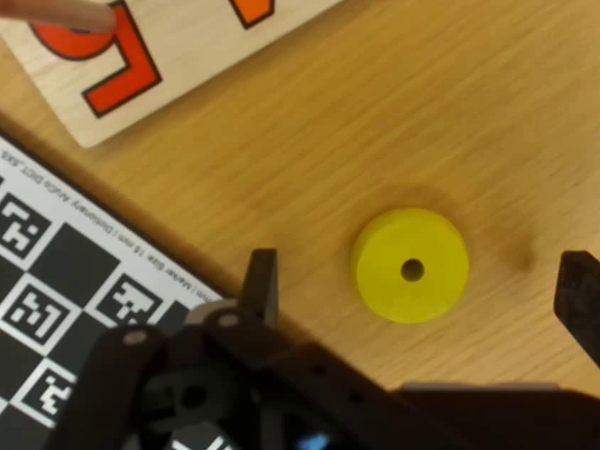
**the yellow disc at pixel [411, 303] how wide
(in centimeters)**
3.6

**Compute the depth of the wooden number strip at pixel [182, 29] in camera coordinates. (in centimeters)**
13.6

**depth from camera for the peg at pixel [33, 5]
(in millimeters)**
96

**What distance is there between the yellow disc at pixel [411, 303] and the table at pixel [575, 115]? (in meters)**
0.075

